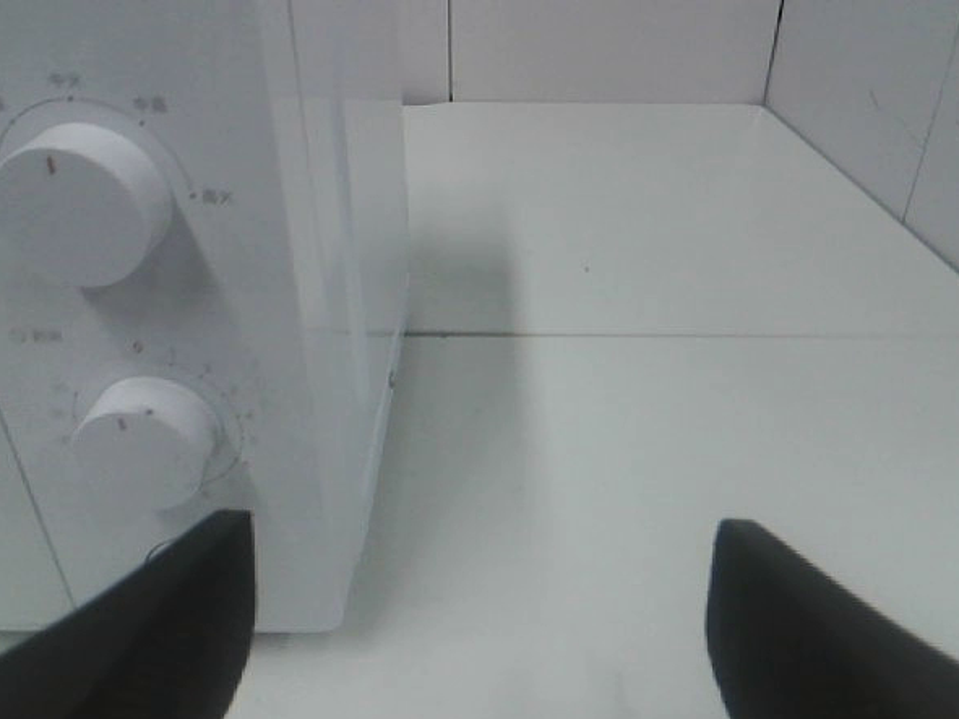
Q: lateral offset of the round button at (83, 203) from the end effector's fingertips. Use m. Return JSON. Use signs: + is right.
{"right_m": -0.092}

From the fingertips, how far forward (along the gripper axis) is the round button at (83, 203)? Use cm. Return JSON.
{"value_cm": 9.0}

